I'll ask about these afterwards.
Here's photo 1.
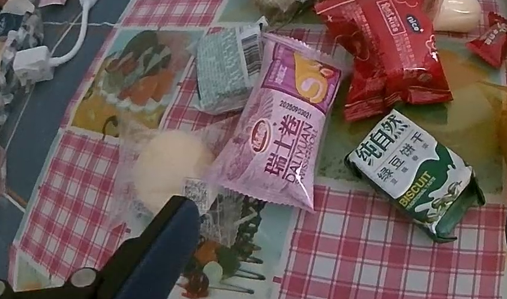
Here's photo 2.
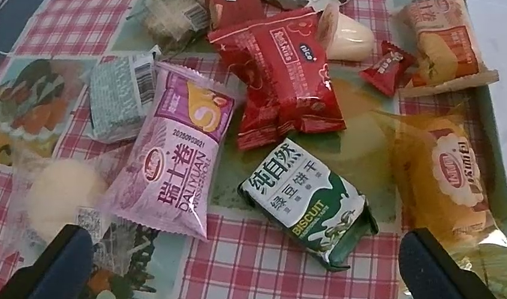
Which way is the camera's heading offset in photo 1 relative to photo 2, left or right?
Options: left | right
left
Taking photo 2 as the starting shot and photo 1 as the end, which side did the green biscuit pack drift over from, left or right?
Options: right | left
left
